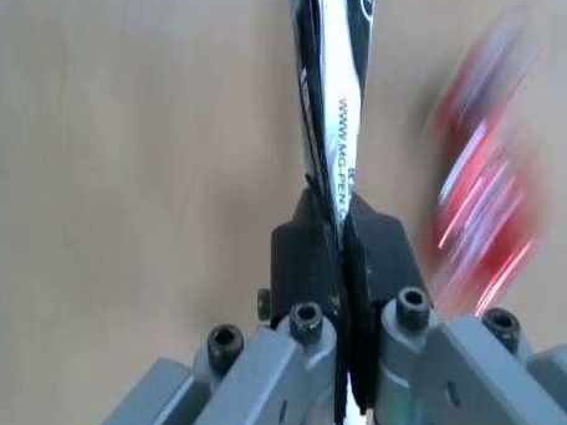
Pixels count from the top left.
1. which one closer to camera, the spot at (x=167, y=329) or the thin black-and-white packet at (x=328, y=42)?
thin black-and-white packet at (x=328, y=42)
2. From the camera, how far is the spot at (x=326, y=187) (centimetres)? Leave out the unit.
11.8
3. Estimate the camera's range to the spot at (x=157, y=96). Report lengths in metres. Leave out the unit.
0.300
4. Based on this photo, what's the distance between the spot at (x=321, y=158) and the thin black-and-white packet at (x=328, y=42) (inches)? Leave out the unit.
1.0
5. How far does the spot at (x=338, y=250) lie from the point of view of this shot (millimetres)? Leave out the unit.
117
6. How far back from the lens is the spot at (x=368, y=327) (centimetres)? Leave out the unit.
10.1
